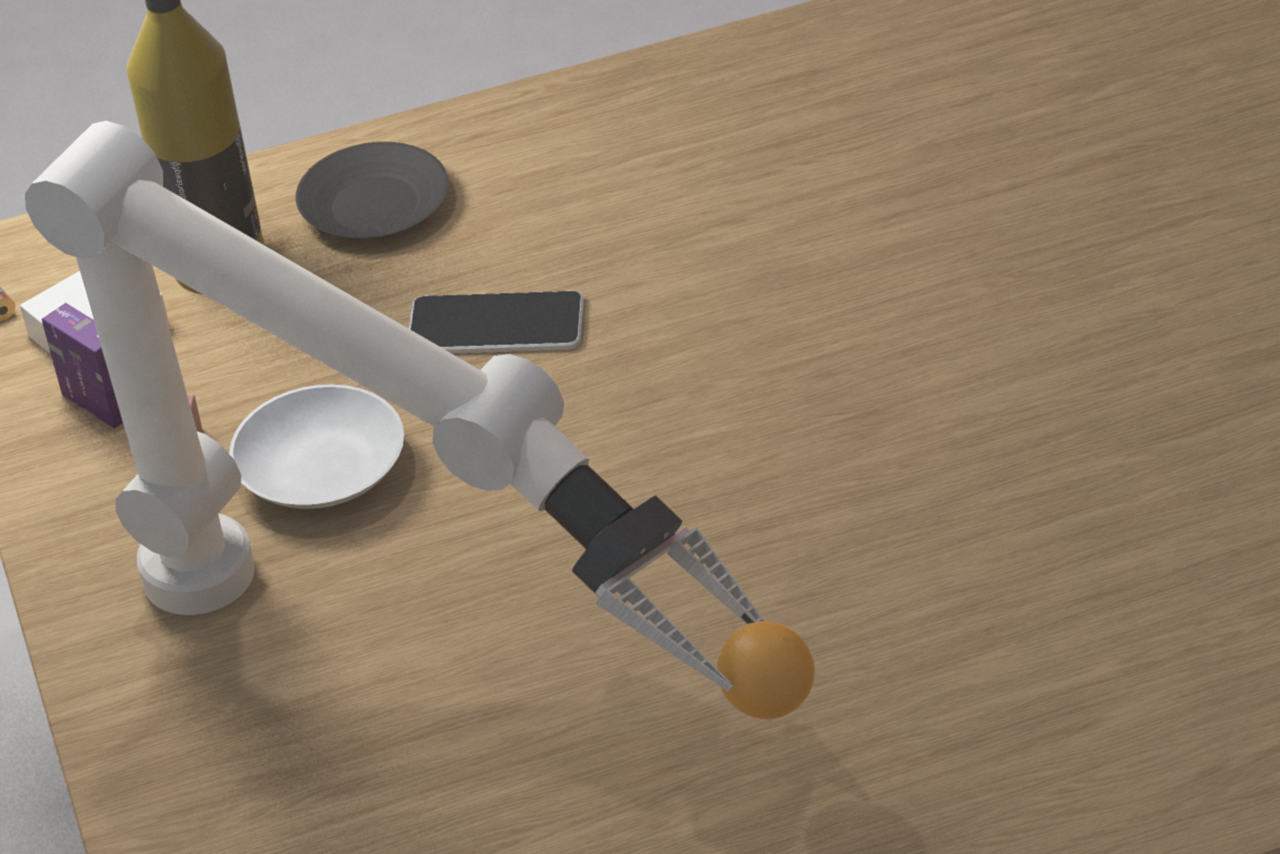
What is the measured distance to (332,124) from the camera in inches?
165.28

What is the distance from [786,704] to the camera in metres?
2.335

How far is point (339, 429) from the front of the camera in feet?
9.066

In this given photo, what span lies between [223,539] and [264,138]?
1644mm

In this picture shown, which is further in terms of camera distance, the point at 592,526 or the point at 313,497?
the point at 313,497

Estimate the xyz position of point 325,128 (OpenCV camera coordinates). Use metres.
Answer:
(-0.415, -0.394, 4.193)

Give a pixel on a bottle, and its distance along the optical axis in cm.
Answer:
[192,116], 278.6 cm

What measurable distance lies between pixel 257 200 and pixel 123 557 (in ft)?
1.573

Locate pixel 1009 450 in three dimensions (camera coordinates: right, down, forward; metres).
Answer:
(0.313, 0.020, 2.688)

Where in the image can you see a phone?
(500,321)

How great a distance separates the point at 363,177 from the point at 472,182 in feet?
0.345

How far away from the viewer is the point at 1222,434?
268.2cm

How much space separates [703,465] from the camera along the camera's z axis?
2704 millimetres

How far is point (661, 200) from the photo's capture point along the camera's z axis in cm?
297.3

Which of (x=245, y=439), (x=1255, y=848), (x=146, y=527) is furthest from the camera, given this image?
(x=245, y=439)

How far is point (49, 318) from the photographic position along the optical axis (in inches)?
109.16

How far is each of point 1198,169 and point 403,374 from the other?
0.918 meters

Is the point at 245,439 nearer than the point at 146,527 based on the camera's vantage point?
No

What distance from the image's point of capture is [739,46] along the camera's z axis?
3142mm
